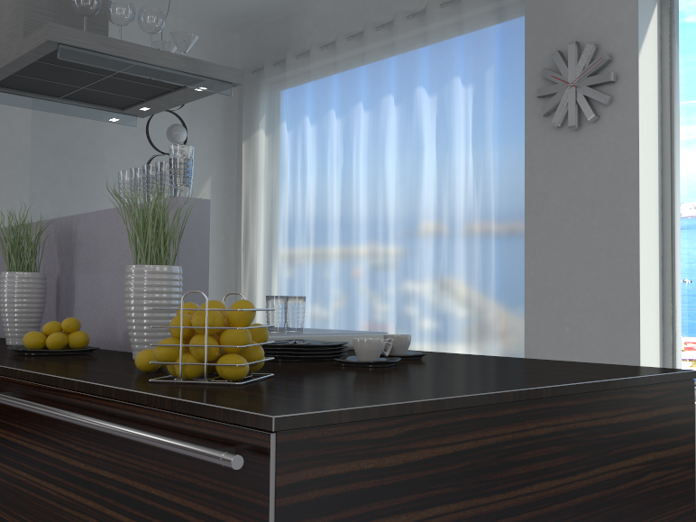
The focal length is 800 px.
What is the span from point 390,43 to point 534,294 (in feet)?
7.57

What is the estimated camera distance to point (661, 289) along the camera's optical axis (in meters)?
4.41

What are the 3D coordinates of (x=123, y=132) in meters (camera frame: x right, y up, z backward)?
(-1.88, 1.08, -6.73)

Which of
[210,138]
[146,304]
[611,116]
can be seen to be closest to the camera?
[146,304]

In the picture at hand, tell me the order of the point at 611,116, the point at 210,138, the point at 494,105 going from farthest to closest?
the point at 210,138
the point at 494,105
the point at 611,116

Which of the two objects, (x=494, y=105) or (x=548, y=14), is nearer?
(x=548, y=14)

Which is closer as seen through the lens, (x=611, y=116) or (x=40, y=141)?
(x=611, y=116)

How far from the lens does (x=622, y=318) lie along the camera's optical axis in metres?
4.32

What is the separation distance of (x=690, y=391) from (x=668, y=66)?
120 inches

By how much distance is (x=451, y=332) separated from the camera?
537cm

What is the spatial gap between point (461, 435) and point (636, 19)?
367 centimetres

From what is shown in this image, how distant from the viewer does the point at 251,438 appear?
112cm

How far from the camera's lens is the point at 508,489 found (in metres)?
1.43

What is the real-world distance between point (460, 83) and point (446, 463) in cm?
439

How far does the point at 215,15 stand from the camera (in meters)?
7.02

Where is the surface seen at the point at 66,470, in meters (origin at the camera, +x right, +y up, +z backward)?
(-0.55, -0.41, -1.58)

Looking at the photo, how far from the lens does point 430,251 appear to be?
18.0 ft

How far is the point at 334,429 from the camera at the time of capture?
3.81 ft

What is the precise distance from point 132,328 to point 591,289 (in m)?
3.09

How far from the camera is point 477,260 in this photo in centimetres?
517

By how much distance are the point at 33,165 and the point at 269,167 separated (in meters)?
1.88

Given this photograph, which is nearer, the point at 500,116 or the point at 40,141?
the point at 500,116

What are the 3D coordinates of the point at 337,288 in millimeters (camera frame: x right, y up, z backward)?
(-79, -209, -6172)
